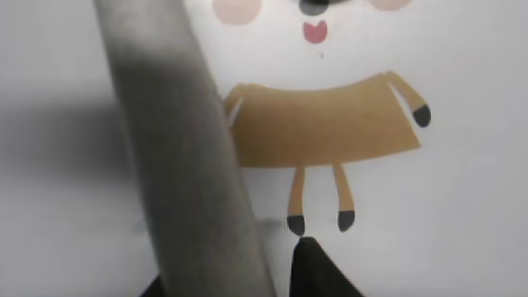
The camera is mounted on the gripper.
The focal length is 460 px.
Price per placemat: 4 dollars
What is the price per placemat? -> 4 dollars
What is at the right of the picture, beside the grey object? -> It is a printed cartoon animal with a brown body and dark hooves.
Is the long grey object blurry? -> Yes, the long grey object is blurry.
Are my finger tips less than 100 mm off from the printed cartoon deer at (321, 133)? (Y/N) -> Y.
Find: distance between gripper tips and the spot at (186, 164). Measure in mm. Roughly is fine. -> 51
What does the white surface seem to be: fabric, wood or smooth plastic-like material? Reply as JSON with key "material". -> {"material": "smooth plastic-like material"}
